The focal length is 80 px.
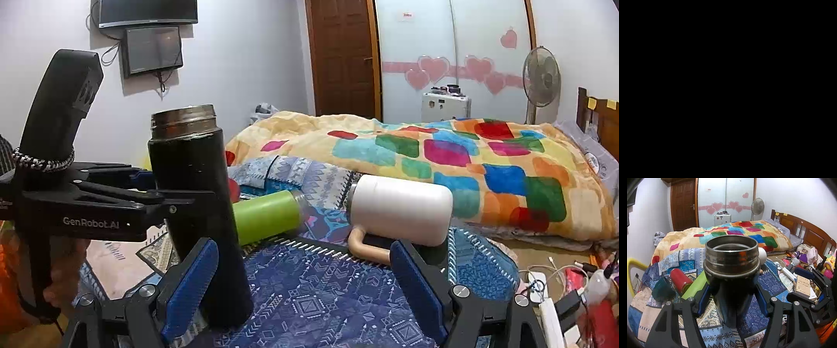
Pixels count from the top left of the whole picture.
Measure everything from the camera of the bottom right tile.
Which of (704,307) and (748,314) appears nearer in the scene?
(704,307)

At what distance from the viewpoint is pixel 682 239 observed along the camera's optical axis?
59.4cm

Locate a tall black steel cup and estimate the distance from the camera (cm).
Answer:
[732,280], 6.6 cm

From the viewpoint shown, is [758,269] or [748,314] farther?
[748,314]

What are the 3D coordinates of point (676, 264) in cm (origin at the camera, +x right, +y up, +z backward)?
(-36.7, -1.0, -45.2)

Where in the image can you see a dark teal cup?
(661,290)

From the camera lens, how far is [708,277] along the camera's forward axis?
0.076 m

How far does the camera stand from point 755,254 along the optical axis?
70 millimetres

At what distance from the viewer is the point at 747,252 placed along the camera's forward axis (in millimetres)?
63

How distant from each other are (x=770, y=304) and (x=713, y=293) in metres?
0.064

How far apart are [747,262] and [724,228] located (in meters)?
0.875

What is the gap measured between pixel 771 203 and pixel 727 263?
1967 mm

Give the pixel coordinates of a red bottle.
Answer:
[679,281]

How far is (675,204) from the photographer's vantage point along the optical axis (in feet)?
5.138

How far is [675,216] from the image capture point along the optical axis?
1799 millimetres

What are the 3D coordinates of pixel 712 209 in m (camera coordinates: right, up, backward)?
(-0.481, 1.309, -1.673)

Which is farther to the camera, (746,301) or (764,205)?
(764,205)

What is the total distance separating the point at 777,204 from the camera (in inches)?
44.40

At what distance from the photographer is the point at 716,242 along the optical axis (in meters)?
0.091

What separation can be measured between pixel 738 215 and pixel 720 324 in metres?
2.281
